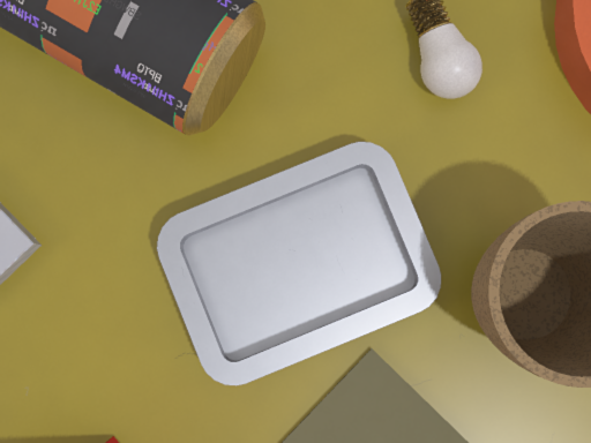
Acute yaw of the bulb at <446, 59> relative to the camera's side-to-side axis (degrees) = 68
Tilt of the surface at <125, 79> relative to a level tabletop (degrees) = 57
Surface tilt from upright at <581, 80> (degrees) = 0
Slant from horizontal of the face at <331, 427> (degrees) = 0
